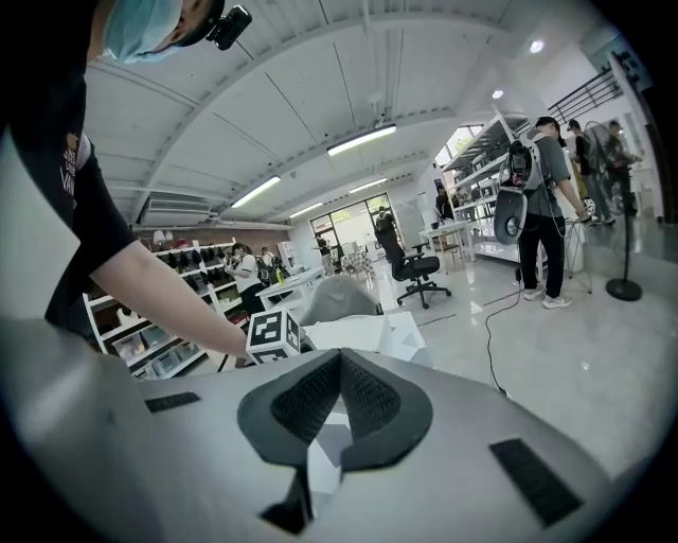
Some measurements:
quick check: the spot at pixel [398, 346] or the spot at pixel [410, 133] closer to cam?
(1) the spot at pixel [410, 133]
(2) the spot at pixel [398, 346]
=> (2) the spot at pixel [398, 346]
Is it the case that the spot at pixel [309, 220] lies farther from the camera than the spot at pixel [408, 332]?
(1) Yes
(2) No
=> (1) Yes
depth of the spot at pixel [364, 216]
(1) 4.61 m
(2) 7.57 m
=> (1) 4.61 m
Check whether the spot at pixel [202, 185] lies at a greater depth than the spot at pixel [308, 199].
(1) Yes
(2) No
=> (2) No
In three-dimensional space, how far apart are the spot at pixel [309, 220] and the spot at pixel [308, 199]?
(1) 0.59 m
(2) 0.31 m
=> (1) 0.59 m
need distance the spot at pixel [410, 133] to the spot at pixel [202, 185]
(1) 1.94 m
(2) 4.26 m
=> (2) 4.26 m
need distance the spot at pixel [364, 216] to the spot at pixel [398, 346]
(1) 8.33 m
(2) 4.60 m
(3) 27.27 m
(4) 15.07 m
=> (2) 4.60 m
